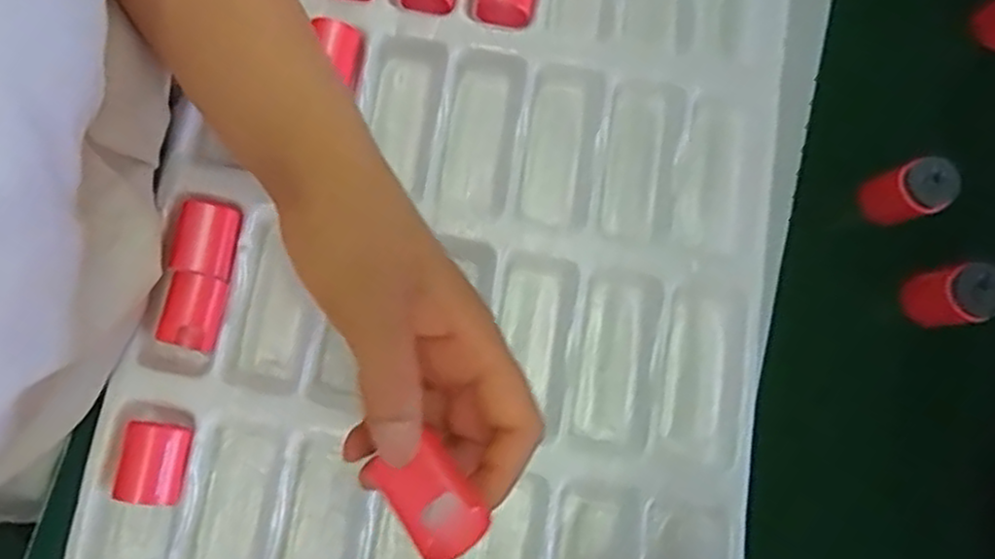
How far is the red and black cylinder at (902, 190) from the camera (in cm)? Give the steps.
Opposite edges: (857, 205), (960, 176)
Physical size ≈ 5.9 cm
Size in the image = √((960 − 857)² + (205 − 176)²) = 107 px
Focal length ≈ 730 px
Distance from the camera = focal length × physical size ÷ size in the image = 730 × 5.9 ÷ 107 = 40.3 cm
